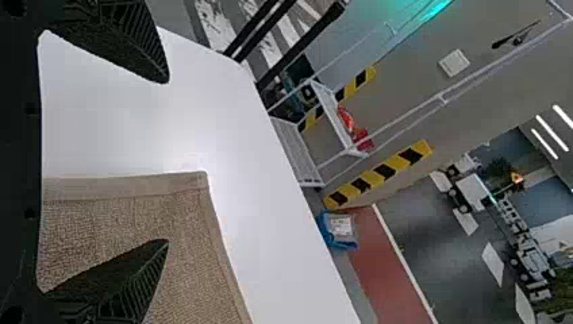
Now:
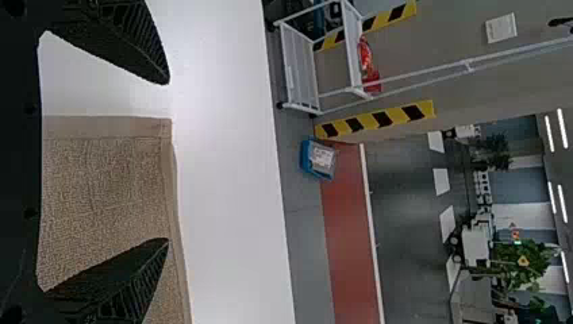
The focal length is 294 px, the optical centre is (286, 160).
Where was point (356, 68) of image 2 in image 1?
[343, 132]
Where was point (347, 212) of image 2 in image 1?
[387, 278]
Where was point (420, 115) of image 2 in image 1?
[419, 155]
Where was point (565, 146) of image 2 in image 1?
[565, 149]
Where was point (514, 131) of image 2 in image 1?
[510, 151]
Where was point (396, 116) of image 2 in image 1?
[397, 164]
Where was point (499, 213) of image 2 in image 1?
[541, 237]
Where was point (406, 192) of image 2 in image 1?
[436, 240]
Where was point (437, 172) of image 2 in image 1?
[457, 212]
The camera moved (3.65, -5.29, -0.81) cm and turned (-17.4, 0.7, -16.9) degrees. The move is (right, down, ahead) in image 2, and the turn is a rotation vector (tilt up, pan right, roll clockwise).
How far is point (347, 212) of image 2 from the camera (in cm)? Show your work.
Match in image 1: (387, 278)
Lens distortion: small
Without the rotation = (387, 278) rotated by (17.4, -0.7, 16.9) degrees = (352, 205)
Disparity in y = 205 − 212 = -7 px, too small to triangulate
Depth by eye ≈ 246.9 cm
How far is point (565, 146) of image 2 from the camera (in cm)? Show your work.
Match in image 1: (565, 149)
Lens distortion: small
Without the rotation = (565, 149) rotated by (17.4, -0.7, 16.9) degrees = (567, 142)
Disparity in y = 142 − 146 = -4 px, too small to triangulate
Depth by eye ≈ 796.1 cm
